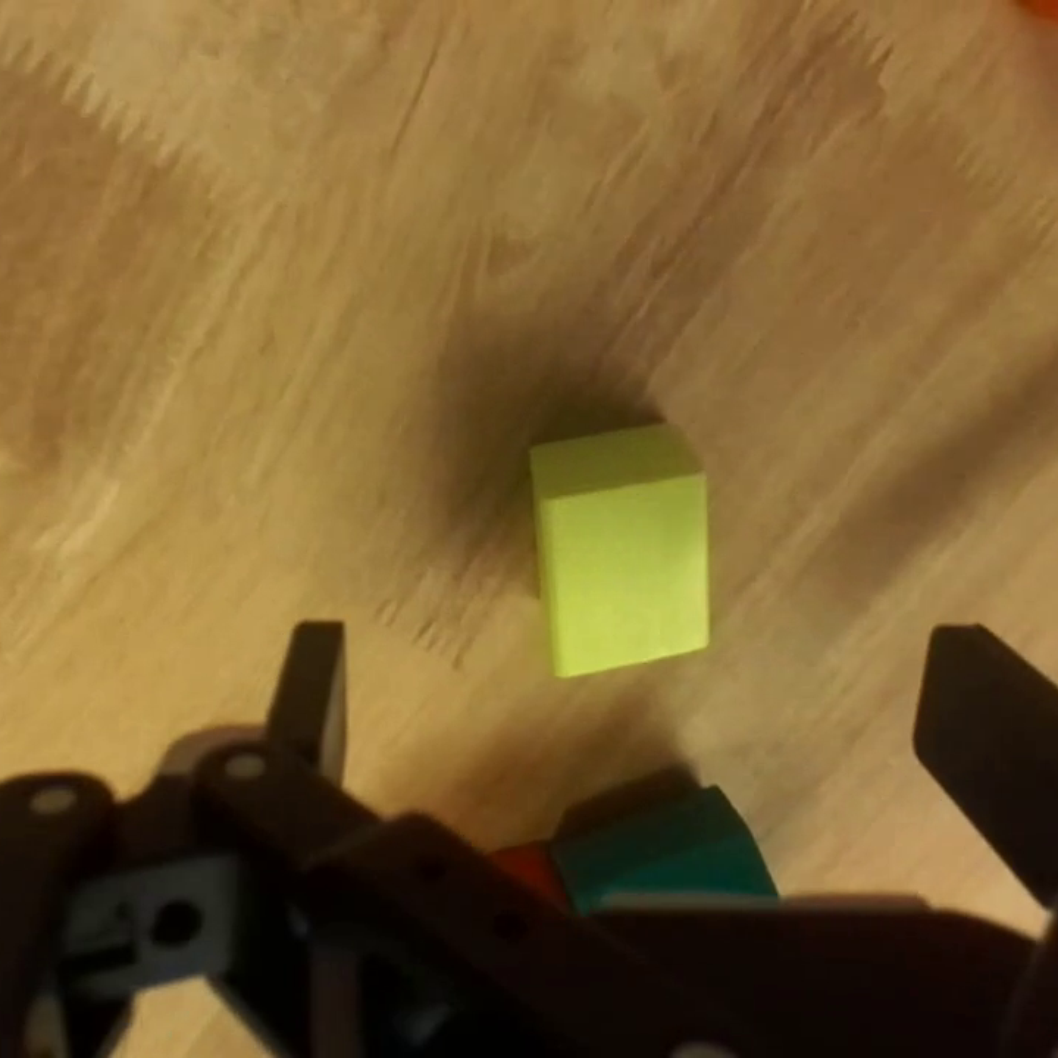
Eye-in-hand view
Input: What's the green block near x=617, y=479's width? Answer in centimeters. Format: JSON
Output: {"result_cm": 2.9}
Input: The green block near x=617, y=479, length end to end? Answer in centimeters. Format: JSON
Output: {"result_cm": 4.2}
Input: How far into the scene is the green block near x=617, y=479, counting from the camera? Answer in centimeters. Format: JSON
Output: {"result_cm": 18.0}
